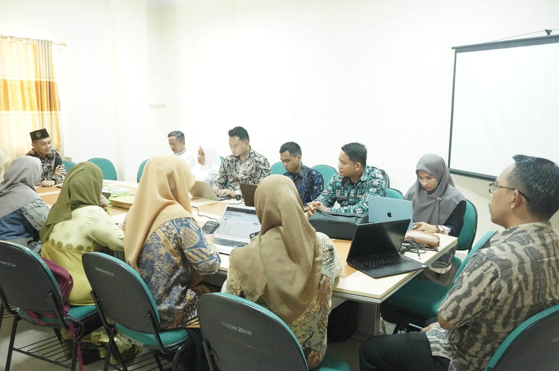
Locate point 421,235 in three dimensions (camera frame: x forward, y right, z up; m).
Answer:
(2.26, 0.78, -0.28)

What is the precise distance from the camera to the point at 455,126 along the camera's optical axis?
381 cm

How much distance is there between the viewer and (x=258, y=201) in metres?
1.58

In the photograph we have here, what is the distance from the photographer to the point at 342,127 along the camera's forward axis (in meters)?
4.63

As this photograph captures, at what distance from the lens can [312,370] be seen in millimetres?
1534

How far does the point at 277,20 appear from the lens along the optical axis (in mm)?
5023

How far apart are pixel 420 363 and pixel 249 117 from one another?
4335 mm

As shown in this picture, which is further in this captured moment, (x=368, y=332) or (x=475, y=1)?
(x=475, y=1)

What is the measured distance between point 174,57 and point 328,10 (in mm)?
2659

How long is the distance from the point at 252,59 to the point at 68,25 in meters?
2.41

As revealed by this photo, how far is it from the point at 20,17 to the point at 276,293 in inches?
200

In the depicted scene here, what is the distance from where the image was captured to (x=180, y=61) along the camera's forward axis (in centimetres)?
608

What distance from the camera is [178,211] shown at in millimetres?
1892

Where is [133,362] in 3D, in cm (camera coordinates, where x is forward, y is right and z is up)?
(234, -86, -104)

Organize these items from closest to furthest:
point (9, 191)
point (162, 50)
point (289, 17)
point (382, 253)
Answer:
1. point (382, 253)
2. point (9, 191)
3. point (289, 17)
4. point (162, 50)

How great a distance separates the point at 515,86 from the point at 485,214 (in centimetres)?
116

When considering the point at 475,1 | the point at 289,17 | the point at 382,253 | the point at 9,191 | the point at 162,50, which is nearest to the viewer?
the point at 382,253

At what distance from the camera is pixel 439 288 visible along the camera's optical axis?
2259 mm

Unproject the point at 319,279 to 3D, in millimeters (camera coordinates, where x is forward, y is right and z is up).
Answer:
(1502, 147, -352)

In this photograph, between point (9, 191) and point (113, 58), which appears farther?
point (113, 58)

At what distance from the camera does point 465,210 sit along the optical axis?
8.79ft

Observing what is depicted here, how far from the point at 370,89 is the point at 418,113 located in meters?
0.58

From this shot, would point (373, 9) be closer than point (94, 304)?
No
